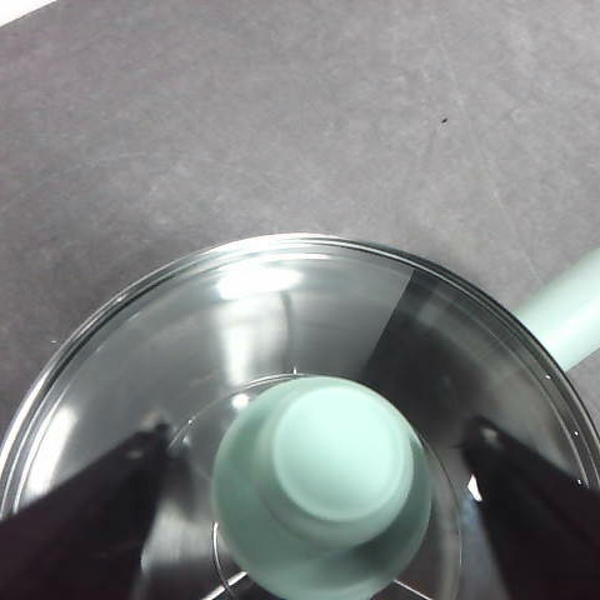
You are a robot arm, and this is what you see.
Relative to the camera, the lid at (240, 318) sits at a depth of 178 millimeters.
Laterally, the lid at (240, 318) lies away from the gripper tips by 25 millimeters left.
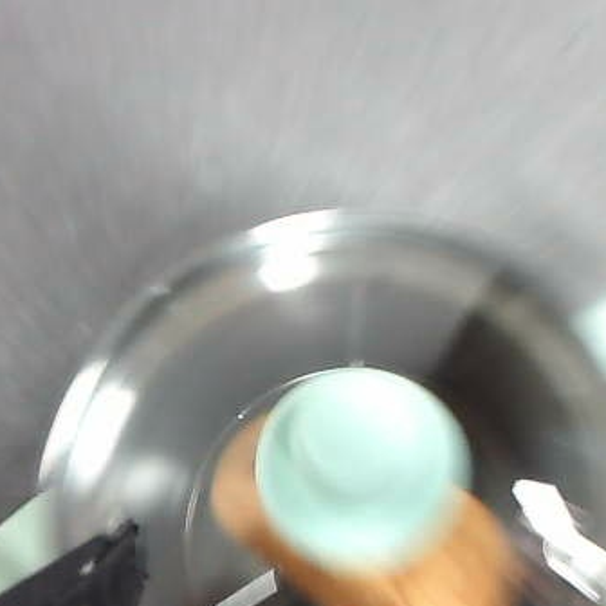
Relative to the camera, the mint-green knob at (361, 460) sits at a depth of 174 millimeters.
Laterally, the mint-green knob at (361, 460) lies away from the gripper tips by 11 millimeters left.
